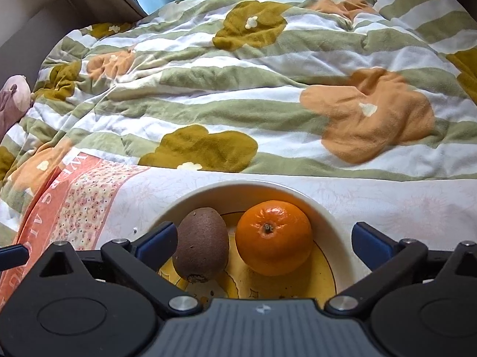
In reality, the orange is 5.8 centimeters wide.
The kiwi sits 20.6 centimeters from the camera.
The range from the camera to the orange is 18.7 centimeters.
